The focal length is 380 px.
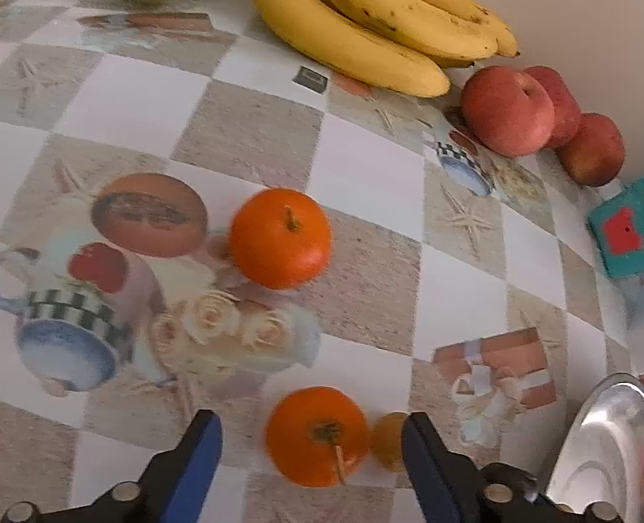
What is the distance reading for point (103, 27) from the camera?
18.4cm

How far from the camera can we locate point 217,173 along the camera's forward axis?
0.172 metres

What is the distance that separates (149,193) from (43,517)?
135mm

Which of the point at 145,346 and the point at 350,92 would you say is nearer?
the point at 145,346

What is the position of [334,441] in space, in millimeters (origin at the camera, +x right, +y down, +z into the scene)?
(4, 58, 113)

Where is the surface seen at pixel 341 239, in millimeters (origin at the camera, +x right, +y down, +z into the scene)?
(9, -11, 183)

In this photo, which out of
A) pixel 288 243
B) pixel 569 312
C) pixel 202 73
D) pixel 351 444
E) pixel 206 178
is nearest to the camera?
pixel 351 444

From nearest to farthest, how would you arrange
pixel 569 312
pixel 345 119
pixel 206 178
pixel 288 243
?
1. pixel 288 243
2. pixel 206 178
3. pixel 345 119
4. pixel 569 312

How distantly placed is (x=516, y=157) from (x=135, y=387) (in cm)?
29.2

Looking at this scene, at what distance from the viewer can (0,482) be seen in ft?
0.285

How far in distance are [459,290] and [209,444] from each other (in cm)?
15.4

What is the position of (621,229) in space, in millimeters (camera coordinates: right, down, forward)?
(276, -41, 274)

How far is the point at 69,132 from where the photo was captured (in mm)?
151

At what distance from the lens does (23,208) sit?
131 mm

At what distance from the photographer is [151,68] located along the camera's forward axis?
7.16 inches

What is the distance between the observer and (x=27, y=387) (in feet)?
0.351

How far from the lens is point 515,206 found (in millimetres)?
254

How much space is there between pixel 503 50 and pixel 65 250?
1.085ft

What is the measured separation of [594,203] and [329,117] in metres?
0.317

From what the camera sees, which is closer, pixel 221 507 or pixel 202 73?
pixel 221 507

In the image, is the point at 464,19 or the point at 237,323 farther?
the point at 464,19

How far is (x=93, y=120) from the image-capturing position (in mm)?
158

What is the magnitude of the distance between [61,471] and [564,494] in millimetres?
283
